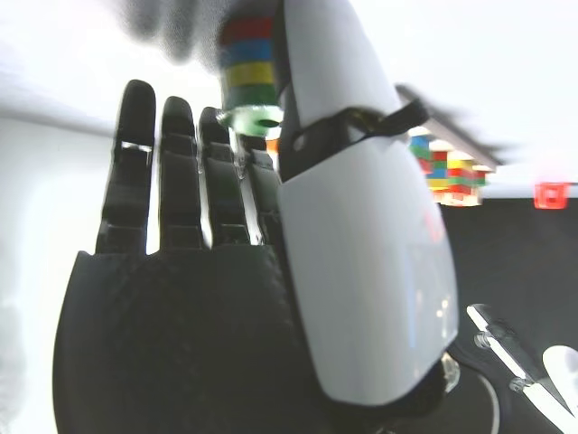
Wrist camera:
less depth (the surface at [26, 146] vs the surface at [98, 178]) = the surface at [26, 146]
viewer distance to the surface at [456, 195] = 27.5 cm
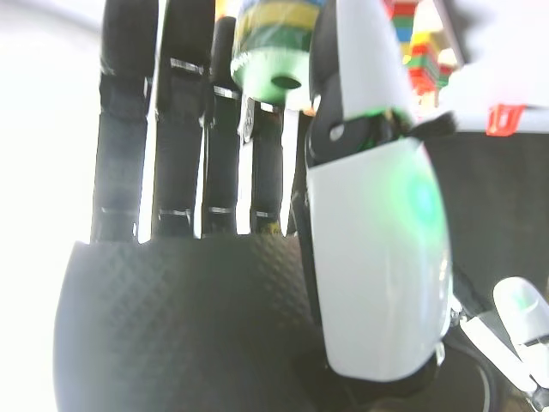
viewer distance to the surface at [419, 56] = 17.4 cm
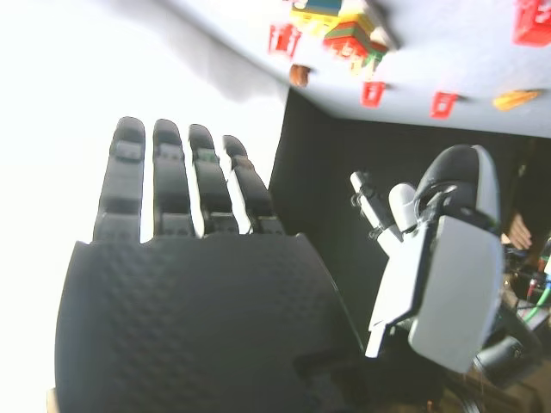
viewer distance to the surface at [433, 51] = 36.0 cm
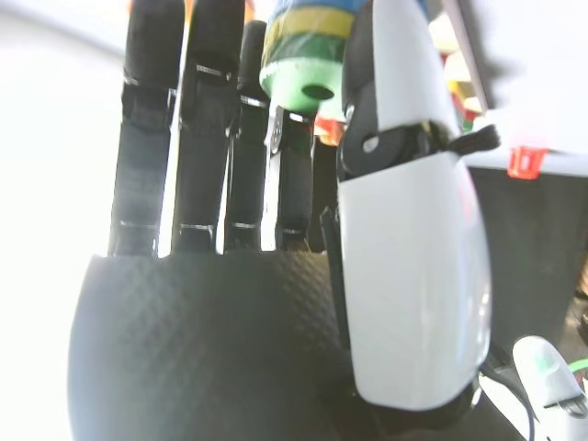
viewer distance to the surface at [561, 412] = 21.2 cm
